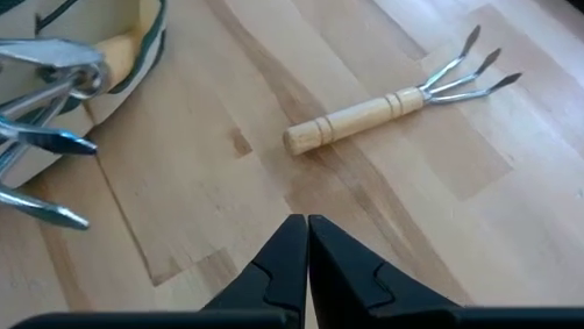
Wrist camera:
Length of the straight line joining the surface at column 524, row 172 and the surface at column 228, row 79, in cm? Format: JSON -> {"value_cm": 19.7}
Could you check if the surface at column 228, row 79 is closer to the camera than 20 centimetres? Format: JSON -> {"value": false}
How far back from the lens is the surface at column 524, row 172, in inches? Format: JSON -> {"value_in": 9.2}
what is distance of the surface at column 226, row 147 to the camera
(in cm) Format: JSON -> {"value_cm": 23.5}
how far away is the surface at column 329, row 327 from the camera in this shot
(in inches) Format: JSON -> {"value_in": 3.2}
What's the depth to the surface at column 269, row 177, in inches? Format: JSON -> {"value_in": 9.0}
